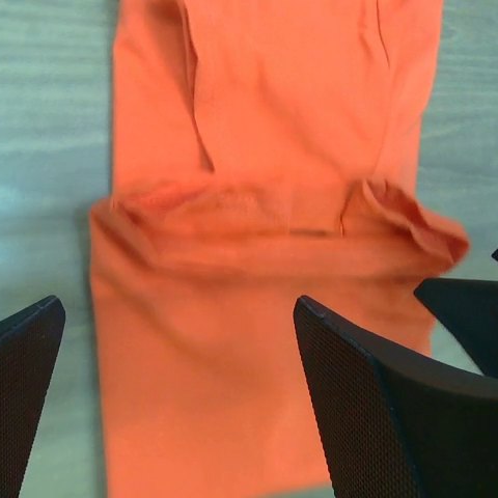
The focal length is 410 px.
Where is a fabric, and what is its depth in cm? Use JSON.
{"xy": [268, 116], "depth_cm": 24.7}
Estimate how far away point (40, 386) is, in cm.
12.8
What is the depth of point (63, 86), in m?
0.214
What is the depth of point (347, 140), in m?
0.255
